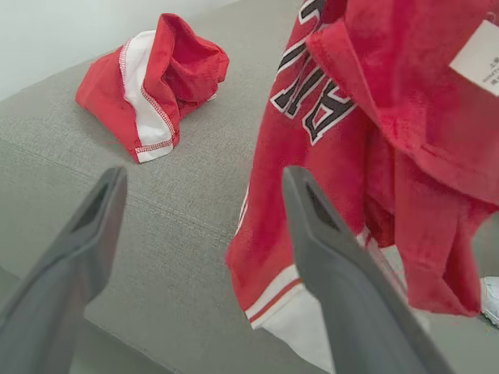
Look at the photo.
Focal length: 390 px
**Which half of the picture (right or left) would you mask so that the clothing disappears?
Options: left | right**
left

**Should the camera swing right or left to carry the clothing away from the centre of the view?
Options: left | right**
right

